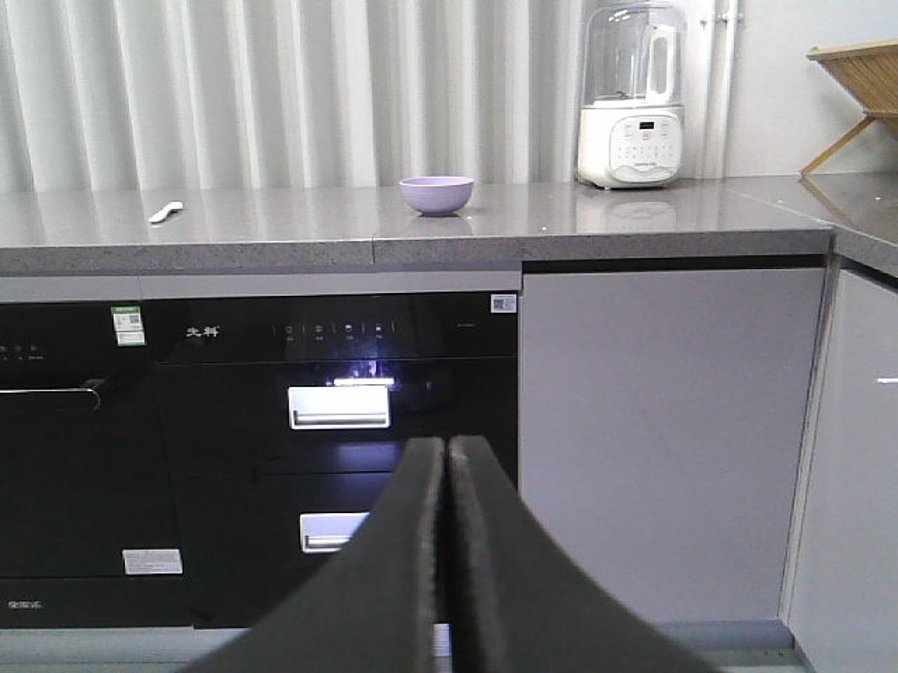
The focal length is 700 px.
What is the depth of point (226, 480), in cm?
119.4
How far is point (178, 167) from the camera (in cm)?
171.7
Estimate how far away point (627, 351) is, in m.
1.110
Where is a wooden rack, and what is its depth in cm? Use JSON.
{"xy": [865, 69], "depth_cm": 138.1}
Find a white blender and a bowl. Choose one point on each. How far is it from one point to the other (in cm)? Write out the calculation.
White blender: pixel (632, 108), depth ≈ 141.3 cm
Bowl: pixel (435, 195), depth ≈ 122.7 cm
Difference across the image ≈ 44.3 cm
Depth difference = 141.3 − 122.7 = 18.6 cm
Straight-line distance = √(difference across the image² + depth difference²) = √(44.3² + 18.6²) = 48.0 cm
